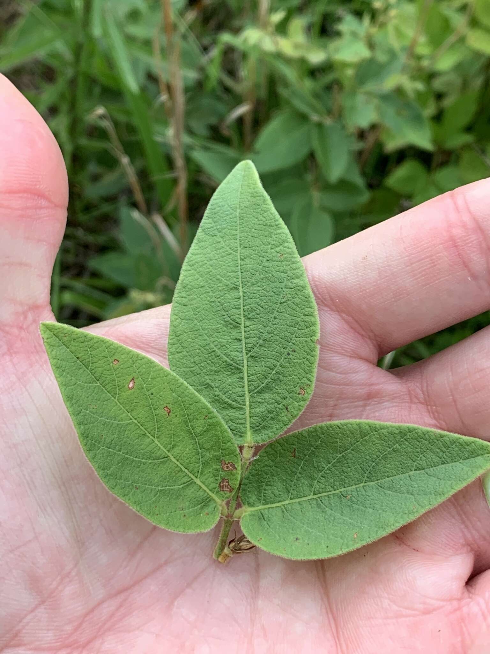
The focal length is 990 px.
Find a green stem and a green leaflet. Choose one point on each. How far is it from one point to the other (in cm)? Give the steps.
Green stem: at (230, 518), depth ~ 19.8 cm
Green leaflet: at (245, 314), depth ~ 19.6 cm
Gap in the image plane ~ 4.1 cm
Depth gap = 19.8 - 19.6 = 0.2 cm
Straight-line distance = sqrt(gap in the image plane**2 + depth gap**2) = sqrt(4.1**2 + 0.2**2) = 4.1 cm
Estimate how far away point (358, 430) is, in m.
0.193
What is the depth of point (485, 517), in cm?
20.9
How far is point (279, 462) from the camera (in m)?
0.198
